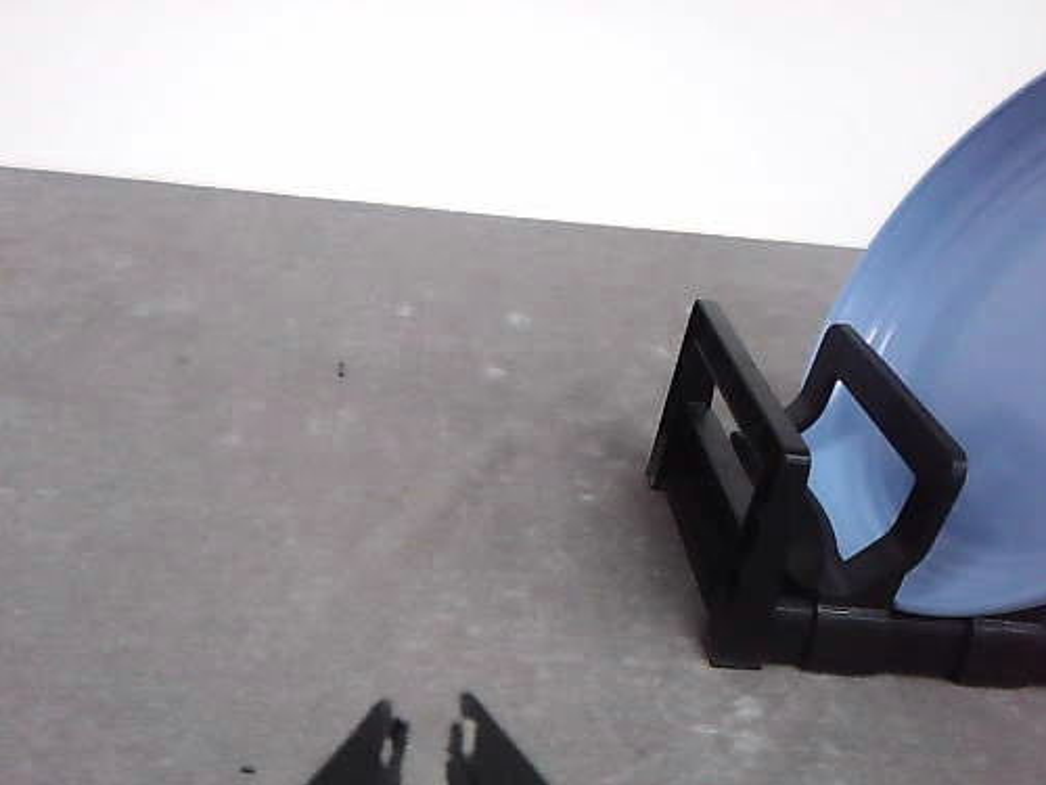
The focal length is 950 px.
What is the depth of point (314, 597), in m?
0.32
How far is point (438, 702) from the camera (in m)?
0.28
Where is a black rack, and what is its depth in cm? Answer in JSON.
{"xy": [787, 601], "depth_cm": 30.9}
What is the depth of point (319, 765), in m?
0.26
